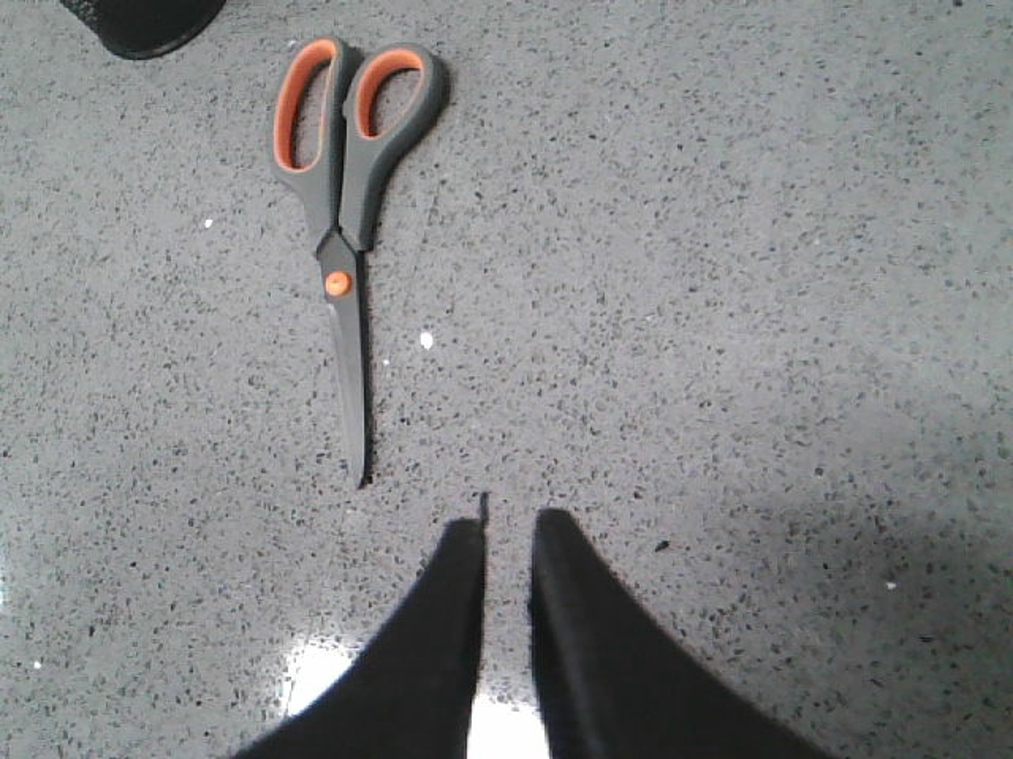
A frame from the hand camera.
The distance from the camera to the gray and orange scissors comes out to 31.9 cm.
